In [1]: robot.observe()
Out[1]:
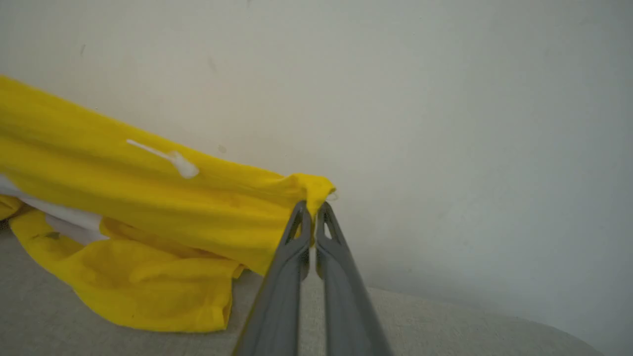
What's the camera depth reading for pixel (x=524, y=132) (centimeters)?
22.4
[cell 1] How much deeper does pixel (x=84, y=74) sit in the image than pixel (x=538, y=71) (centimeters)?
5.1
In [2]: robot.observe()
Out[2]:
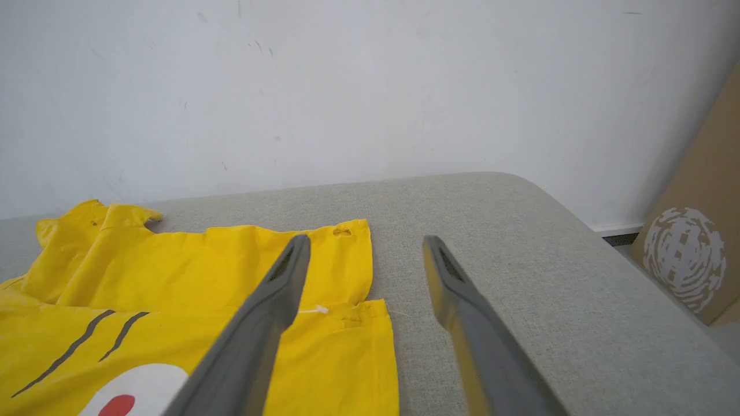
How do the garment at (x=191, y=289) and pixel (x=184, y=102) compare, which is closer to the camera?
garment at (x=191, y=289)
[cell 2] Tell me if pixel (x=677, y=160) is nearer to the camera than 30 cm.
No.
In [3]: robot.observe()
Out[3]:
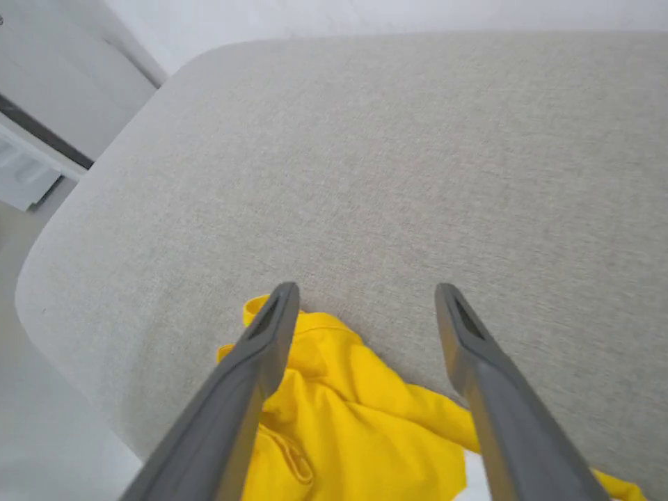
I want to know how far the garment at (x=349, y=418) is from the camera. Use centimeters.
17.5
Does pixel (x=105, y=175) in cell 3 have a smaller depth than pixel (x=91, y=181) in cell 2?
Yes.
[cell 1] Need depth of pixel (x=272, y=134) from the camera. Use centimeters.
25.9
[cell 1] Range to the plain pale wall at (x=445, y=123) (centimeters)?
23.0
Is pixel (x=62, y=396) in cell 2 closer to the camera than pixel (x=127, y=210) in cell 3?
Yes.
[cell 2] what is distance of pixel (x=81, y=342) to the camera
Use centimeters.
22.4
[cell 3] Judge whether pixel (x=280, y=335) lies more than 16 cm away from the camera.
No.
